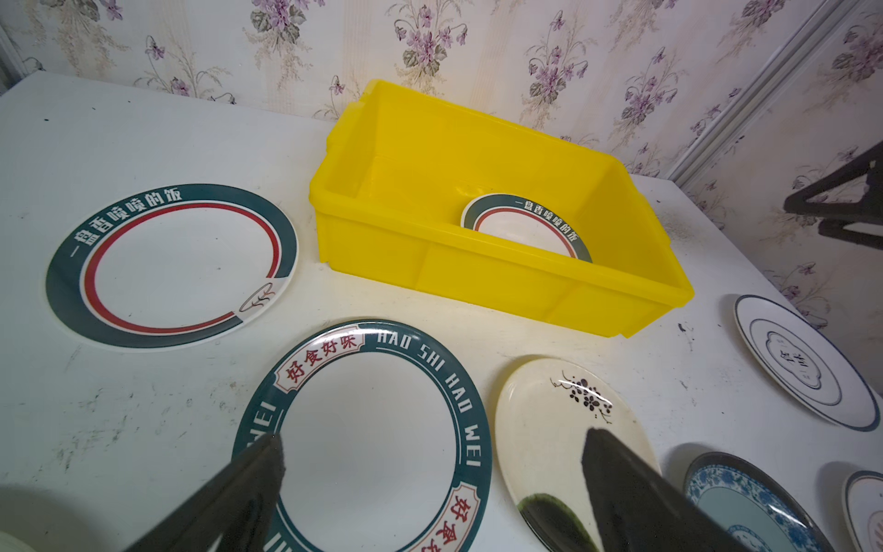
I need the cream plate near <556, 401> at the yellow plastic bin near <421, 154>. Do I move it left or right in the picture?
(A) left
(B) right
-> (A)
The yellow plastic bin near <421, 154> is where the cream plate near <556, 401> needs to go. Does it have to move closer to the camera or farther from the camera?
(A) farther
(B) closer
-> (A)
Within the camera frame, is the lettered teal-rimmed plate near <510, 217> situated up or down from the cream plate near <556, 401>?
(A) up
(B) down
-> (A)
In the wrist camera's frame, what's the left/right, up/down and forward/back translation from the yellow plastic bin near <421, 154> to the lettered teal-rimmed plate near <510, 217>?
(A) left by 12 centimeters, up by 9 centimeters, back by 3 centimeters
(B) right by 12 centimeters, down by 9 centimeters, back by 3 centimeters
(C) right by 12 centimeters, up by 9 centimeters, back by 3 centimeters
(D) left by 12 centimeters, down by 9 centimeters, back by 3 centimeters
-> (B)
